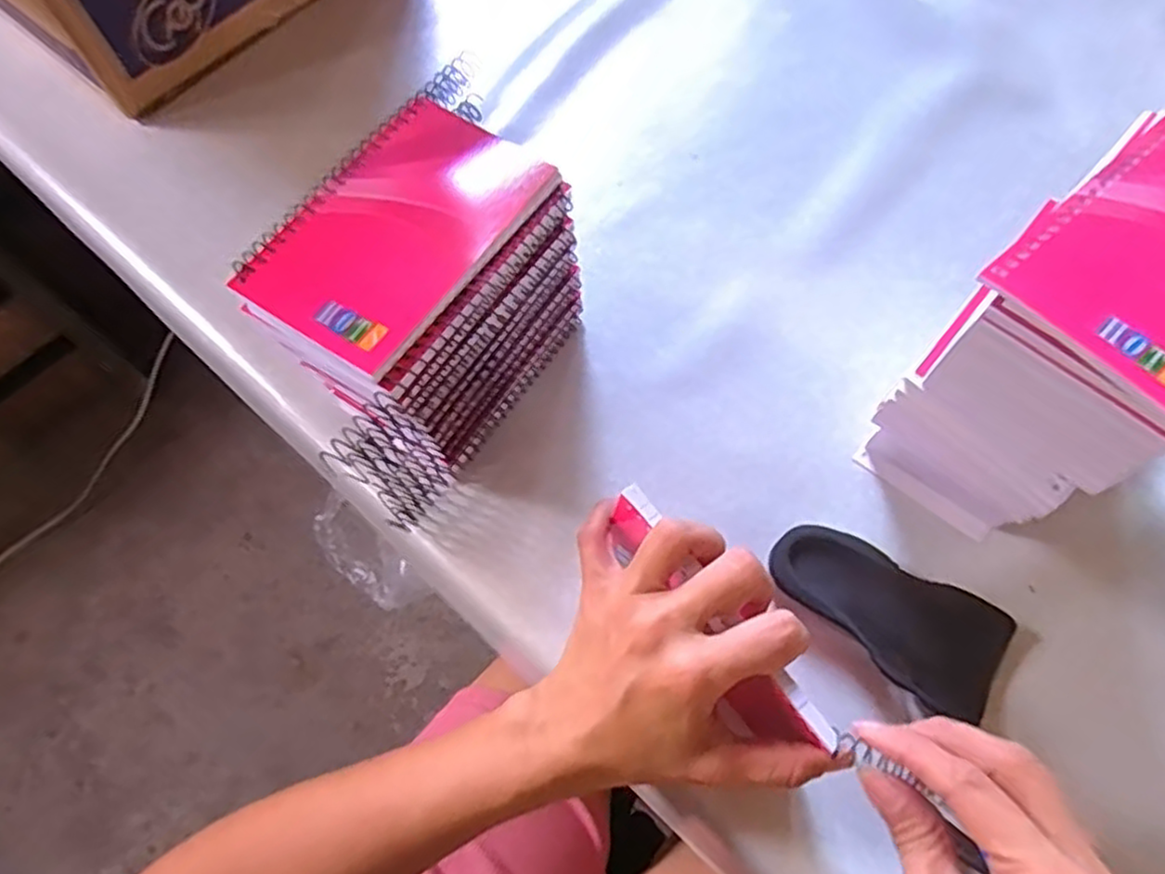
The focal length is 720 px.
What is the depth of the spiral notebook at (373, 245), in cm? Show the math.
Edge pixels: (490, 132), (295, 347)
Actual span: about 12.8 cm
Apparent span = sqrt((490 - 295)^2 + (347 - 132)^2) = 290 px
Distance from the camera = focal length * actual span / apparent span = 720 * 12.8 / 290 = 31.8 cm
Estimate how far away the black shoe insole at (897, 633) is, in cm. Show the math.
Edge pixels: (768, 562), (997, 674)
Actual span: about 12.8 cm
Apparent span = sqrt((997 - 768)^2 + (674 - 562)^2) = 255 px
Distance from the camera = focal length * actual span / apparent span = 720 * 12.8 / 255 = 36.1 cm
